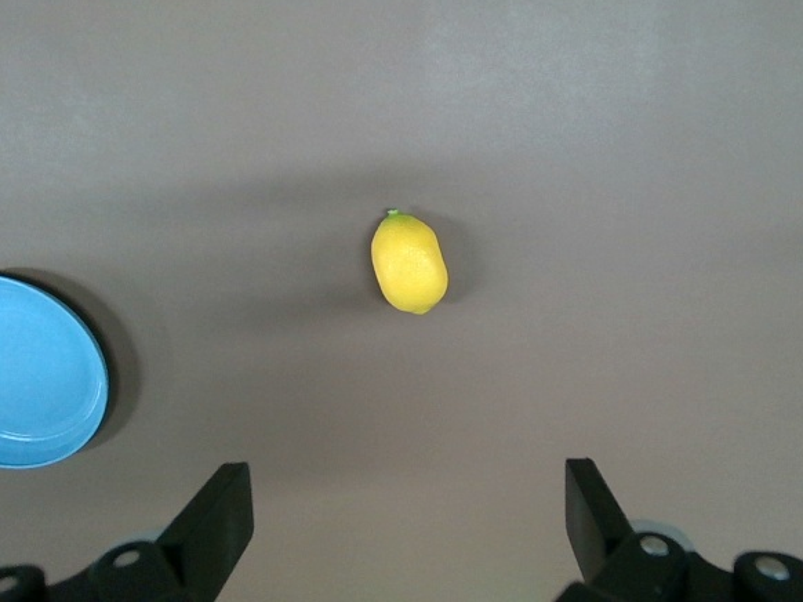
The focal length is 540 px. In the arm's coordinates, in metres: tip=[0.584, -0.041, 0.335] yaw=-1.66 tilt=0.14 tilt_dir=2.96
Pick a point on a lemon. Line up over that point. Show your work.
Lemon: at (406, 253)
Spot straight below the gripper: (432, 256)
Gap right in the picture ~ -0.020 m
Gap up in the picture ~ 0.003 m
Picture right, in the arm's axes = (cos(yaw), sin(yaw)) = (cos(-1.66), sin(-1.66)) = (-0.089, -0.996)
Picture up, in the arm's axes = (-sin(yaw), cos(yaw)) = (0.996, -0.089)
Move = gap right * picture right + gap up * picture up = -0.020 * (-0.089, -0.996) + 0.003 * (0.996, -0.089) = (0.005, 0.020) m
Goal = tip + move = (0.584, -0.041) + (0.005, 0.020) = (0.589, -0.021) m
Length of the move = sqrt(0.005**2 + 0.020**2) = 0.021 m
Lined up already (within 0.02 m)? 0.021 >= 0.02, so no
